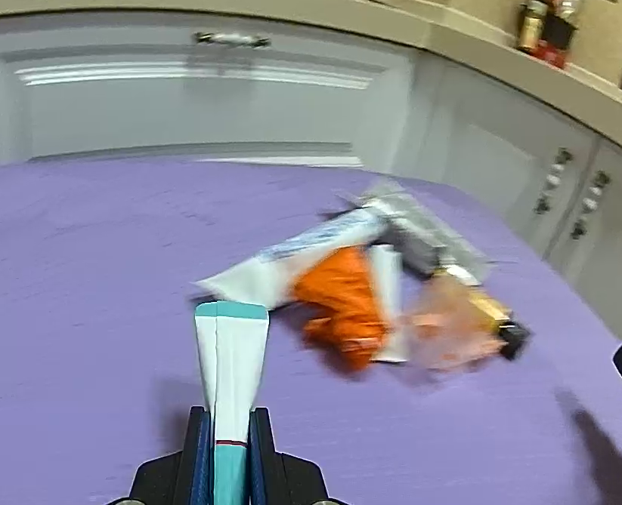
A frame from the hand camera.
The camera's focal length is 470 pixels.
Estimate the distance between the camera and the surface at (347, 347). 22.1 cm
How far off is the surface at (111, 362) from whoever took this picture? 19.4 cm
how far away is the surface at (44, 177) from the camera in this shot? 33.0 cm
